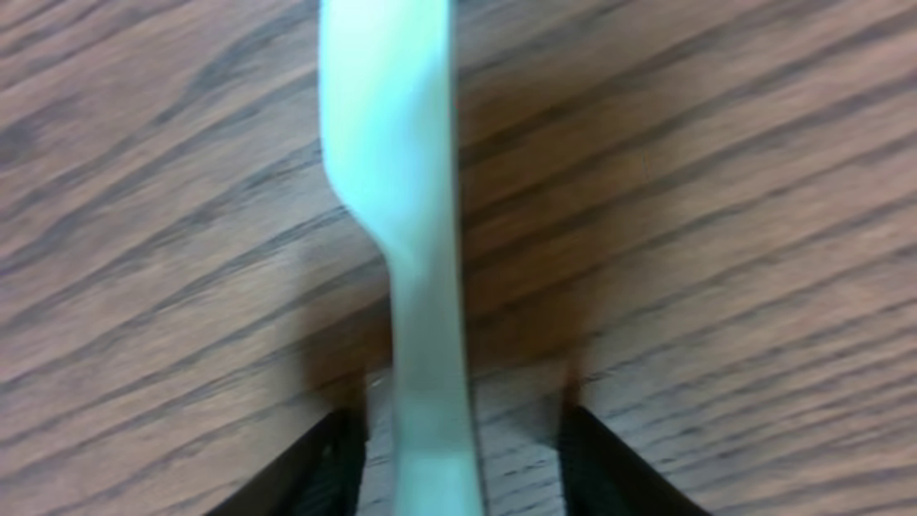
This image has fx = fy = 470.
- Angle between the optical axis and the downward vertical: 17 degrees
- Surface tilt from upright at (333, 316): 90 degrees
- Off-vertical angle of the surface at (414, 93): 87 degrees
